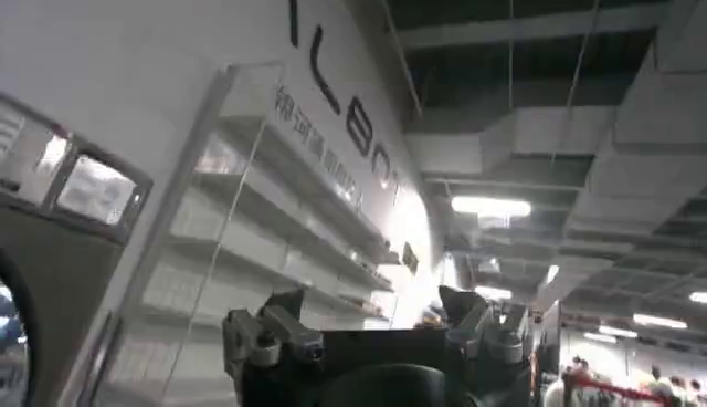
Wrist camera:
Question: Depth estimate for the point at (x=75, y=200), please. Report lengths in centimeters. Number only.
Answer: 59.5

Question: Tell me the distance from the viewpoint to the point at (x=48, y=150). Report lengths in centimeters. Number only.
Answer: 54.6

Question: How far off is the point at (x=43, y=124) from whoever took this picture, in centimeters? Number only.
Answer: 53.8

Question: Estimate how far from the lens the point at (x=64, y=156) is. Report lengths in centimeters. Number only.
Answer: 56.8

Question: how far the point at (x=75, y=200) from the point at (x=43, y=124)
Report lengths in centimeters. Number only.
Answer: 12.5

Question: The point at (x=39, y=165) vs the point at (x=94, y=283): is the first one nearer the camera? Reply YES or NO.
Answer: YES

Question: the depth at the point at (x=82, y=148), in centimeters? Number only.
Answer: 59.2

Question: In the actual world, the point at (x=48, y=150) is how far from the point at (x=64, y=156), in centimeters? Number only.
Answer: 2.4

